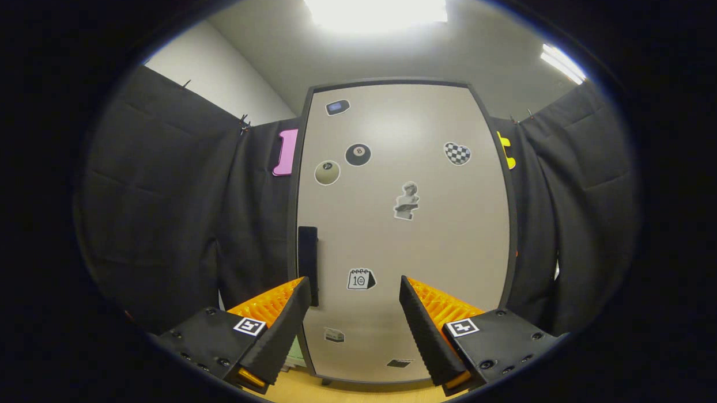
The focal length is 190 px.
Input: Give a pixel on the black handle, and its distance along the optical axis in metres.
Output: [308, 265], 0.24m
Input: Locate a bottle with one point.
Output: This photo doesn't show any bottle.
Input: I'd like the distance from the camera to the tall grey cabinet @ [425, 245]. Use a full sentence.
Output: Seen from the camera, the tall grey cabinet @ [425, 245] lies at a depth of 0.25m.
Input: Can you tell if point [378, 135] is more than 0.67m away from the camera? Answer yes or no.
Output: No.
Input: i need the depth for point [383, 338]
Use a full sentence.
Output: Judging by eye, point [383, 338] is 0.23m from the camera.
